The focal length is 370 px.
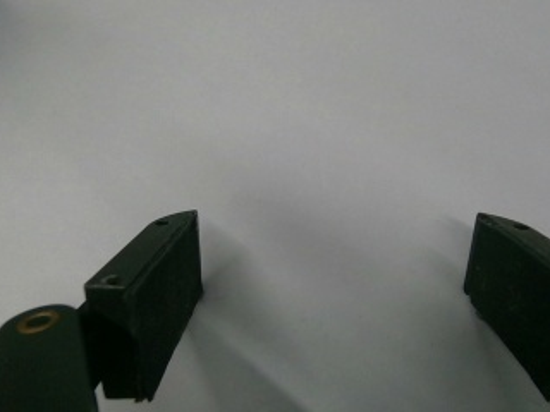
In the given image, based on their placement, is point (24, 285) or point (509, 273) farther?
point (24, 285)

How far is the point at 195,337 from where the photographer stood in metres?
0.099

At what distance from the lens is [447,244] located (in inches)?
4.23

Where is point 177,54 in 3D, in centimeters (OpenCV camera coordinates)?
(-3.9, -6.2, 15.5)

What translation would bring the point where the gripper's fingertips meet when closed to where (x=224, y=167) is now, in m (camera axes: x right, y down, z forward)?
(-0.032, -0.019, 0.014)

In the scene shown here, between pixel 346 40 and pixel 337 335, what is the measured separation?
0.119 m

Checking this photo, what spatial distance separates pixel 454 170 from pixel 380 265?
4.3 cm

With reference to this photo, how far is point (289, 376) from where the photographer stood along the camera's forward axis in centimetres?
9.3

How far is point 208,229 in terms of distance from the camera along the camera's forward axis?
4.52 inches

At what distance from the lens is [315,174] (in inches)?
4.81

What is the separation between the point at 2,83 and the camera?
152 millimetres

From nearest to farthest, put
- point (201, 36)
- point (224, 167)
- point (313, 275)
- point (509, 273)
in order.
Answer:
point (509, 273)
point (313, 275)
point (224, 167)
point (201, 36)

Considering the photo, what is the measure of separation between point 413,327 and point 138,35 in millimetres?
156

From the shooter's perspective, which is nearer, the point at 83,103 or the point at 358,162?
the point at 358,162

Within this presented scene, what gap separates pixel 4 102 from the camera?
14.7 centimetres

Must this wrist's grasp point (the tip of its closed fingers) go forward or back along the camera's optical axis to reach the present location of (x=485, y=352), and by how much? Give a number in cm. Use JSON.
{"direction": "back", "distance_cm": 1.9}

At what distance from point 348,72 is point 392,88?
18mm

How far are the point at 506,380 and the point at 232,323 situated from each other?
0.232ft

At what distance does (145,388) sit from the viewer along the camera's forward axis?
2.47 inches

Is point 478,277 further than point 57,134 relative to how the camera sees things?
No

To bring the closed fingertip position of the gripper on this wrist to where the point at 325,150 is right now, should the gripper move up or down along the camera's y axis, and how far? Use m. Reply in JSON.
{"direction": "up", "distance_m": 0.026}

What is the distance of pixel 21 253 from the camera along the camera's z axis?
0.115 metres

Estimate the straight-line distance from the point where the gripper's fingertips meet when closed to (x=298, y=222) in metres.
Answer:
0.009

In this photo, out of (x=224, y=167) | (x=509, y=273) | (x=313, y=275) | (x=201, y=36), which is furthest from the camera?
(x=201, y=36)

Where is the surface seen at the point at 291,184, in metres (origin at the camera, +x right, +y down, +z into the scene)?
(0.006, -0.007, 0.121)

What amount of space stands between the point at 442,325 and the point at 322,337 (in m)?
0.032

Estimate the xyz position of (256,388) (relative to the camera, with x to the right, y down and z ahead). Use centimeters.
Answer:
(-0.4, 4.5, 9.2)
